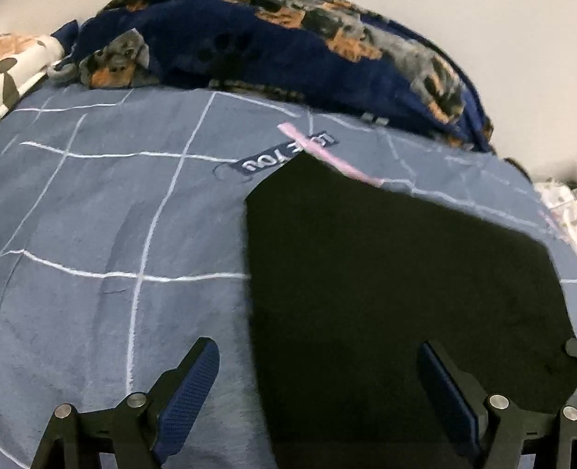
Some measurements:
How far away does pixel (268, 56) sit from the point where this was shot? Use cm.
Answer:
31.8 centimeters.
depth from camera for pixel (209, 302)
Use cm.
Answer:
16.4 centimeters.
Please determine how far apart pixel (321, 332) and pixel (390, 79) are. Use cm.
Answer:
37.0 centimeters.
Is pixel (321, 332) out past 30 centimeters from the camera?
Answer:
No.
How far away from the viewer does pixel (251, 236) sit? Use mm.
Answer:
203 millimeters.
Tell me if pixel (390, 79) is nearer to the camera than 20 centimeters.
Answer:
No.
